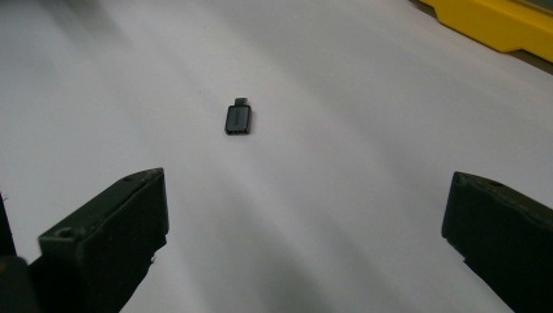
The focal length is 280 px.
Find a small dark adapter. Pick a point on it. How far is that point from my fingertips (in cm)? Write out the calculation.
Where the fingertips would meet: at (298, 172), depth ≈ 11.2 cm
Small dark adapter: at (239, 114), depth ≈ 17.5 cm
Forward = object depth − fingertip depth = 17.5 − 11.2 = 6.3 cm
Right of the fingertips ≈ -3.1 cm
Down from the fingertips ≈ -3.3 cm
Straight-line distance = √(forward² + right² + down²) = √(6.3² + (-3.1)² + (-3.3)²) = 7.8 cm
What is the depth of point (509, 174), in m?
0.148
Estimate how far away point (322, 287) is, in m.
0.127
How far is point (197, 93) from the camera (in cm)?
19.8
